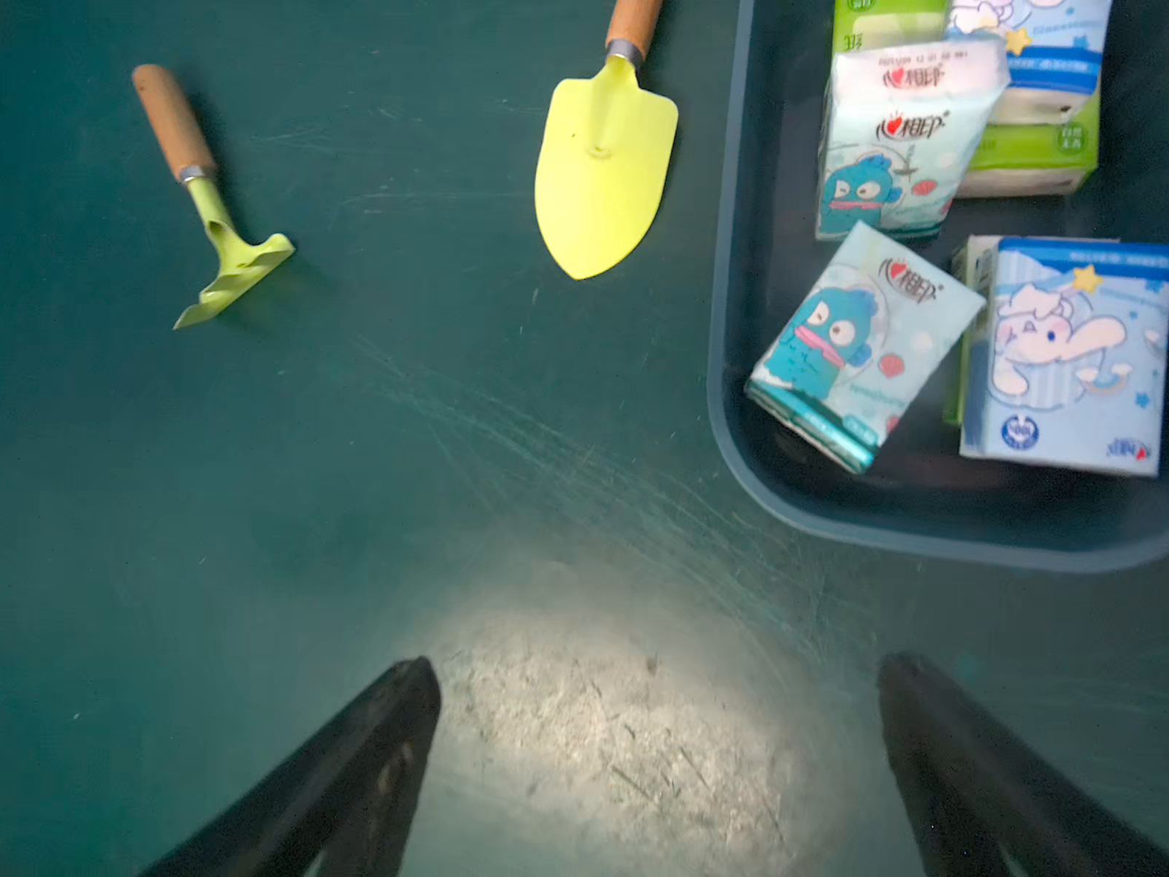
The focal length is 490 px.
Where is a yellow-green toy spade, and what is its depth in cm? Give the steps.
Pixel: (611, 126)
Endpoints: (546, 123), (670, 151)
Apparent size = √((670 - 546)² + (151 - 123)²) = 127 px
True size ≈ 7.1 cm
Distance = focal length · true size / apparent size = 490 · 7.1 / 127 = 27.4 cm
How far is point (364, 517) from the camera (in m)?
0.284
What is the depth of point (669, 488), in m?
0.248
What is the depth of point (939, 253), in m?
0.234
